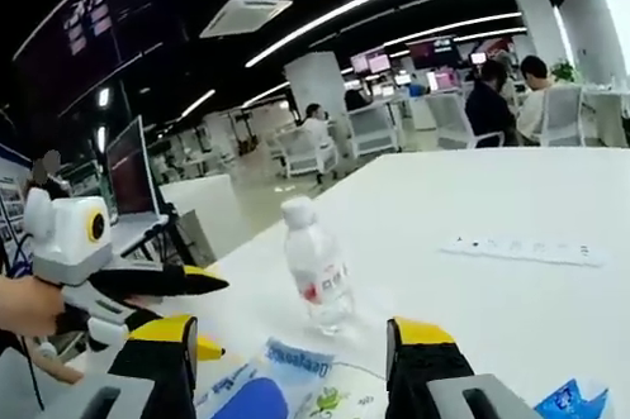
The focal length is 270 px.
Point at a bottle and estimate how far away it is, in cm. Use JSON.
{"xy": [317, 267], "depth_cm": 26.4}
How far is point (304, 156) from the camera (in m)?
2.935
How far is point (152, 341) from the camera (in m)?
0.077
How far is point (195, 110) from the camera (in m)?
4.878
